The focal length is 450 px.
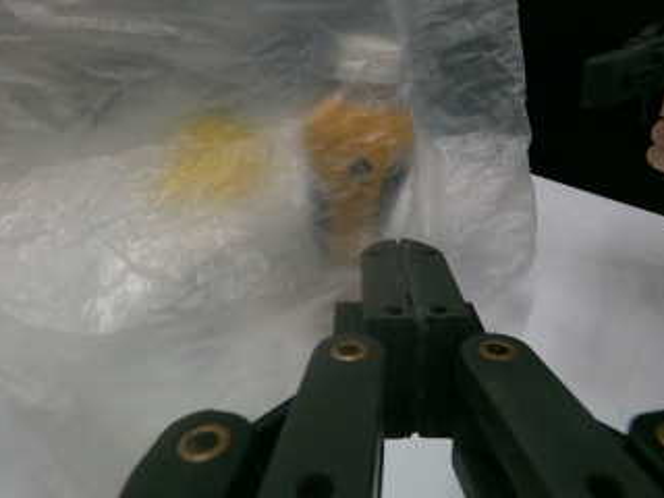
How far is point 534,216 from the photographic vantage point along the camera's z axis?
28.1 centimetres

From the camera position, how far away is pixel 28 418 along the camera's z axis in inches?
5.53

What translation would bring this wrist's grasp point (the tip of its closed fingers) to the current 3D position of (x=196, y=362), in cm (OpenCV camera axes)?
(-6.6, 3.4, 5.7)

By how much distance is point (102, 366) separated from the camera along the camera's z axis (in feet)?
0.490

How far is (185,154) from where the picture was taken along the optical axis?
0.178 m

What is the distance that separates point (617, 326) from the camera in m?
0.315

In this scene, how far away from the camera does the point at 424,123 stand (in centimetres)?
28.1

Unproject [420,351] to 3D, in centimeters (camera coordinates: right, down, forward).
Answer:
(1.6, 1.8, 7.9)

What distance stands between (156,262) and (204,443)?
0.116 meters

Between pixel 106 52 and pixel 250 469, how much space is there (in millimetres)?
142

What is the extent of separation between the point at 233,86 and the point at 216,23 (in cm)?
2.3

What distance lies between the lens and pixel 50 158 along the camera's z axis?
0.504 feet

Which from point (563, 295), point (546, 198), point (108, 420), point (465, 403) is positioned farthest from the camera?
point (546, 198)

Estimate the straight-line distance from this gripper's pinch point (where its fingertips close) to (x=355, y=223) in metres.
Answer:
0.117

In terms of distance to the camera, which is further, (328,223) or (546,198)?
(546,198)

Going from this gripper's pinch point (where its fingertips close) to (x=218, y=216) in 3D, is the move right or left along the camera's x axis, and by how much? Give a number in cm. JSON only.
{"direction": "left", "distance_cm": 6.0}

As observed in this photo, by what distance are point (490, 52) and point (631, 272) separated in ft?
0.787

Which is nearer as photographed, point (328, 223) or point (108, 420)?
point (108, 420)

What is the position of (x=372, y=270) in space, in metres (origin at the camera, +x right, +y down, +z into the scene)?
(0.009, 0.005, 0.101)

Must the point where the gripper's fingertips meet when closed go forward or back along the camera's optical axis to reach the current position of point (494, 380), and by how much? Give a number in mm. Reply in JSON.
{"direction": "back", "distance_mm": 50}

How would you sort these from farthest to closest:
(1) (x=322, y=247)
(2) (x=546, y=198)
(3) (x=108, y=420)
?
1. (2) (x=546, y=198)
2. (1) (x=322, y=247)
3. (3) (x=108, y=420)

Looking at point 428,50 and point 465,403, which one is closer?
point 465,403

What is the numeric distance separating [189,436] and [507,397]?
0.042 meters

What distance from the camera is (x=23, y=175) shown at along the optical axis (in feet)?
0.491

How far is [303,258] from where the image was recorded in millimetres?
202

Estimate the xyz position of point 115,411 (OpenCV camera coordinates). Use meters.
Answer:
(-0.072, 0.054, 0.152)

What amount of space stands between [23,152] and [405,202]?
170mm
